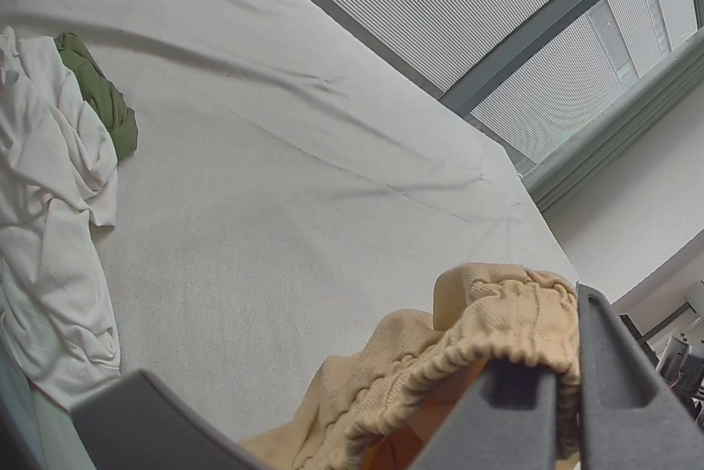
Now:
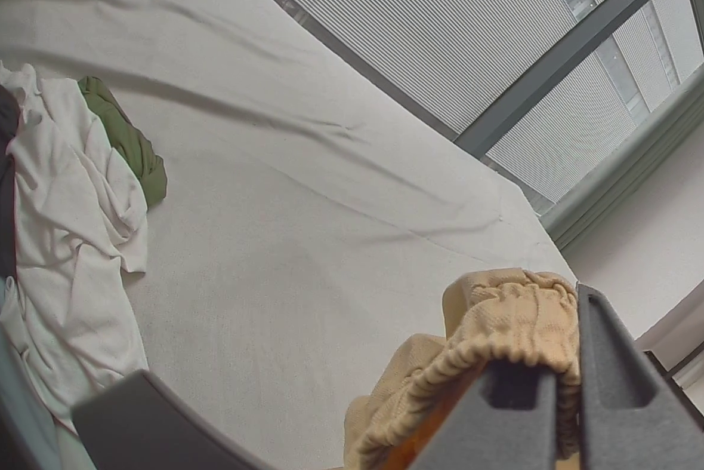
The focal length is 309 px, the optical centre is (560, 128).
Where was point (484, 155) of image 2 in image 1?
[468, 113]
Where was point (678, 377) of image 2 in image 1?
[652, 344]
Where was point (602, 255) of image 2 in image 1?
[583, 218]
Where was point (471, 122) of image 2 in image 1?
[456, 79]
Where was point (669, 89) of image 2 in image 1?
[660, 57]
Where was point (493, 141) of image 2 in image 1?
[478, 99]
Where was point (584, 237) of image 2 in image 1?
[566, 200]
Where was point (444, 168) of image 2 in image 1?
[426, 125]
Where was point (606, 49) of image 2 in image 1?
[598, 12]
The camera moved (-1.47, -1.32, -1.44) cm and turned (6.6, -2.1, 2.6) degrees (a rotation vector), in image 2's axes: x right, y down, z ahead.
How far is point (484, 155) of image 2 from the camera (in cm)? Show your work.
Same point in image 1: (468, 113)
Lens distortion: small
Corrected for the turn = (468, 113) rotated by (-6.6, 2.1, -2.6) degrees = (480, 153)
Parallax in x = 480 - 484 = -4 px, too small to triangulate
Depth ≈ 150.6 cm
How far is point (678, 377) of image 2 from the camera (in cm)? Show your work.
Same point in image 1: (652, 344)
Lens distortion: too large to triangulate
Depth ≈ 184.9 cm
